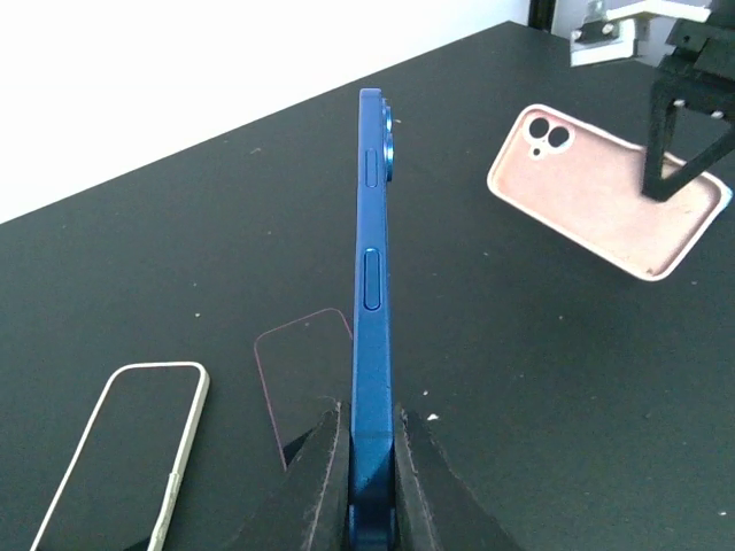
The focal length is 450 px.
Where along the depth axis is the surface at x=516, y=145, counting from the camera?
35.6 centimetres
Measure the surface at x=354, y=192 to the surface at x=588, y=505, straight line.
33.6 centimetres
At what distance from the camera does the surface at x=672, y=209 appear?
29.9 centimetres
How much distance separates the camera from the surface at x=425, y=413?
29.5 centimetres
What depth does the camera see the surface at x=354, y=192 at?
46.6 centimetres
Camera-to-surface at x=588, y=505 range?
24.6 centimetres
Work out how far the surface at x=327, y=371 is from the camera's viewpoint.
31.7 centimetres
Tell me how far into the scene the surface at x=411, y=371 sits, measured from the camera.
31.7 centimetres
